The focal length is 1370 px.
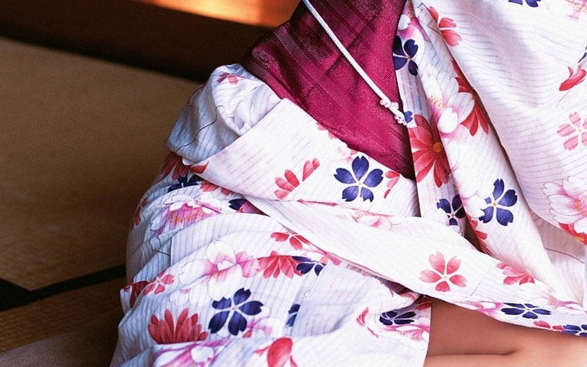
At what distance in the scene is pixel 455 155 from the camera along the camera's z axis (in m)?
1.50

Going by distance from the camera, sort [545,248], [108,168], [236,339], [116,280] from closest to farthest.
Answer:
1. [236,339]
2. [545,248]
3. [116,280]
4. [108,168]

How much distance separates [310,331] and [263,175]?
0.20m

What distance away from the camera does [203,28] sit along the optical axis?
3271mm

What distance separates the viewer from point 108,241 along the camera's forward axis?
220 cm

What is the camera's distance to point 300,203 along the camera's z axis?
148 centimetres

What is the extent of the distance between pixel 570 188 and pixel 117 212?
3.42 feet

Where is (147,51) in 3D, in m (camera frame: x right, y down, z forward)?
(-0.36, -0.33, 3.45)

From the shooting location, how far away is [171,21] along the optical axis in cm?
335

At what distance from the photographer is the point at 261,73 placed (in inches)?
61.3

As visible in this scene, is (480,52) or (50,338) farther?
(50,338)

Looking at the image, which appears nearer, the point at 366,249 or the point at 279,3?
the point at 366,249

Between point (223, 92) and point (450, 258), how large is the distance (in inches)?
12.4

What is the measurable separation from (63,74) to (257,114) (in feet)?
5.91

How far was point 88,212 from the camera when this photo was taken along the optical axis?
232 centimetres

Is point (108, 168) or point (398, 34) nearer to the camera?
point (398, 34)

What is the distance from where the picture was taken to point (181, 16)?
3.31 meters

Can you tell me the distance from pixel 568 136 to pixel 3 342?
0.81 metres

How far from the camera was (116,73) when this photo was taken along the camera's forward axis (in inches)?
128

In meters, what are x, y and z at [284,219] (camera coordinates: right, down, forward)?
(-0.01, 0.04, 1.49)

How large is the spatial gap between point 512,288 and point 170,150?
0.45 metres

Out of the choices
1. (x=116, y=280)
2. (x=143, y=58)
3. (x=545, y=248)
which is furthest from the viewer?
(x=143, y=58)

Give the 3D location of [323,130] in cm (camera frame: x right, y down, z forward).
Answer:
(3, -6, 150)
